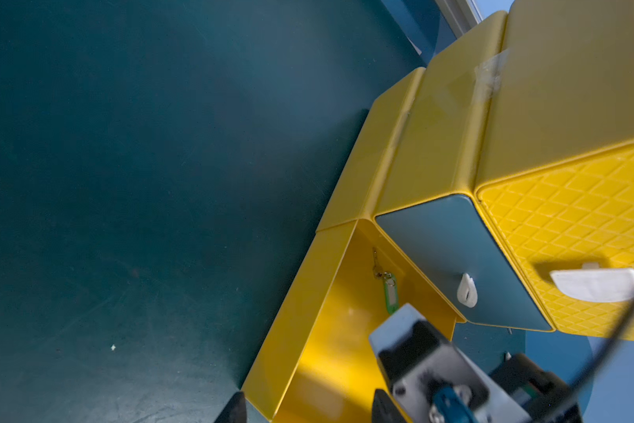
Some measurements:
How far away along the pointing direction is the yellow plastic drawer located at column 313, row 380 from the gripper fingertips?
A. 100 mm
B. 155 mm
A
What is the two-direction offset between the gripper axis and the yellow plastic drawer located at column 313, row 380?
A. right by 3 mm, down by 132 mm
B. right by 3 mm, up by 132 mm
A
